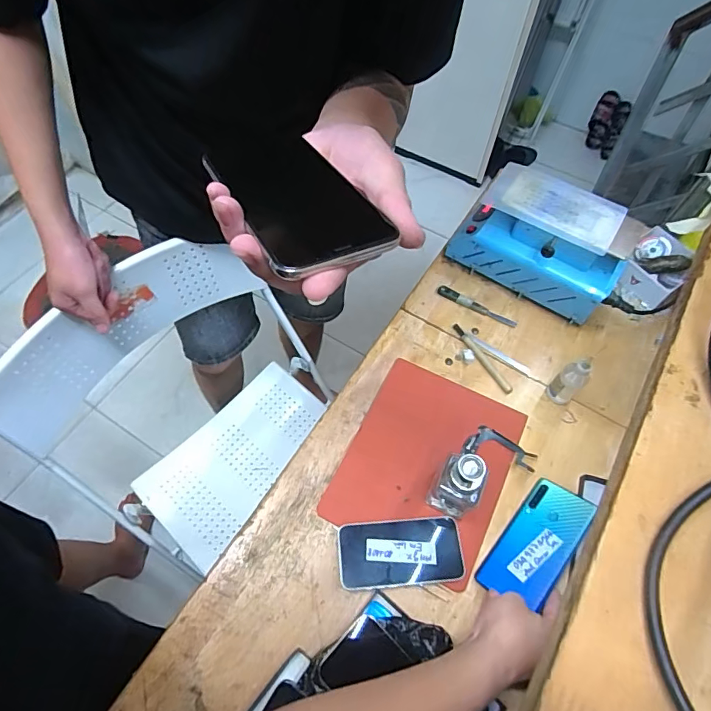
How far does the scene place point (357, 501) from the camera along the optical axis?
1.932 ft

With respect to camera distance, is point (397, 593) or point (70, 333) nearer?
point (397, 593)

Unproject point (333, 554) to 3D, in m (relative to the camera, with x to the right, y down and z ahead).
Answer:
(-0.027, 0.241, 0.560)

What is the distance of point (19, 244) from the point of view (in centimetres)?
162.5

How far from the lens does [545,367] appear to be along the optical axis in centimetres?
67.8

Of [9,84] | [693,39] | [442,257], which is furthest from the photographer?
[693,39]

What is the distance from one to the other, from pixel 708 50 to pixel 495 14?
712 mm

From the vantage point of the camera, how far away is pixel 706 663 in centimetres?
18.1

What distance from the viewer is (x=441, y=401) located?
64.5 cm

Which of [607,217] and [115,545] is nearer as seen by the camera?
[607,217]

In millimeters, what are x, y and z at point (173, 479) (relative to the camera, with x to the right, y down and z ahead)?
(-349, 237, 888)

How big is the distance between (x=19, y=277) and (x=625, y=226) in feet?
5.809

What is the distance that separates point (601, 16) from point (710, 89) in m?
0.753

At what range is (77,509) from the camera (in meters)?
1.213

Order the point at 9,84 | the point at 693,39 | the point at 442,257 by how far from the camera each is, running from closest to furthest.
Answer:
the point at 9,84 → the point at 442,257 → the point at 693,39

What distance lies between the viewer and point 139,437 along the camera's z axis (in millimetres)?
1328

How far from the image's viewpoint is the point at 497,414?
0.635m

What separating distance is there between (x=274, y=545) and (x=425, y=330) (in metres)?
0.372

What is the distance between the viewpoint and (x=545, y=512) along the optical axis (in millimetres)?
562

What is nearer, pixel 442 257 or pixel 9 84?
pixel 9 84

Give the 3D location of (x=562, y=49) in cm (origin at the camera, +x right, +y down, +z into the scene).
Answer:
(72.7, -107.8, 163.1)

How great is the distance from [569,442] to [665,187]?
950mm

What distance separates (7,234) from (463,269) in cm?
165.5
